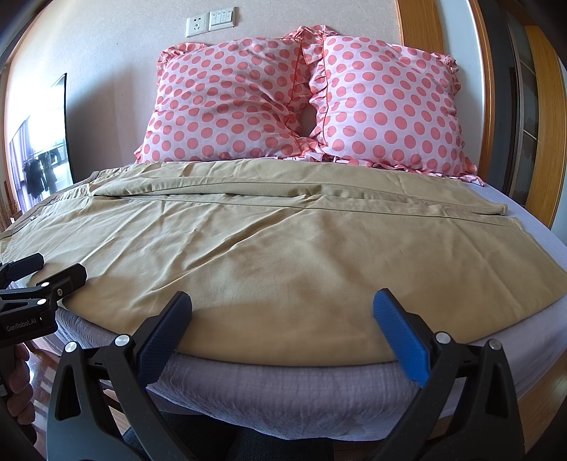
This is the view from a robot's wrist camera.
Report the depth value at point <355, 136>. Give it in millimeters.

401 mm or so.

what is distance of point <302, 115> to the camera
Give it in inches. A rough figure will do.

It's roughly 21 in from the lens.

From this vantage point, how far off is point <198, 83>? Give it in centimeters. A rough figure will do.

Estimated at 44 cm.

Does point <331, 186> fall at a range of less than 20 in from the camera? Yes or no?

Yes

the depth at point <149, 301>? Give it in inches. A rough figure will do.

About 4 in.

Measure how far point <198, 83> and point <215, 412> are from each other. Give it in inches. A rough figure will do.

~24 in

